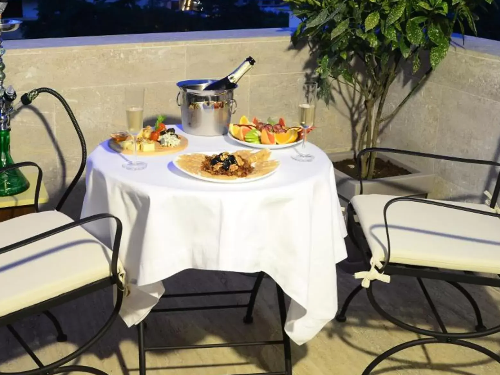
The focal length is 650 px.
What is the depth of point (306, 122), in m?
2.275
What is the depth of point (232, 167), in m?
1.972
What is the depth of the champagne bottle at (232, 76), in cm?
241.4
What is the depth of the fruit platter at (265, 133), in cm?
236.1
